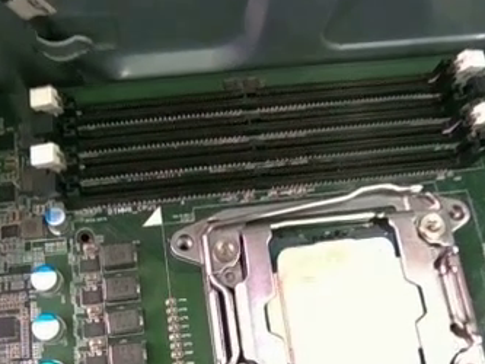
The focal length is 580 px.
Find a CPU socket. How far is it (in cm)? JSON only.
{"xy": [340, 302], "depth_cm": 17.8}
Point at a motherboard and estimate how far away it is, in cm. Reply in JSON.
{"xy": [411, 248], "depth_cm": 18.7}
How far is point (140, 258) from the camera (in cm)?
18.8
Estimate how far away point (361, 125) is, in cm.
20.7
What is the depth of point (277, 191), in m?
0.198
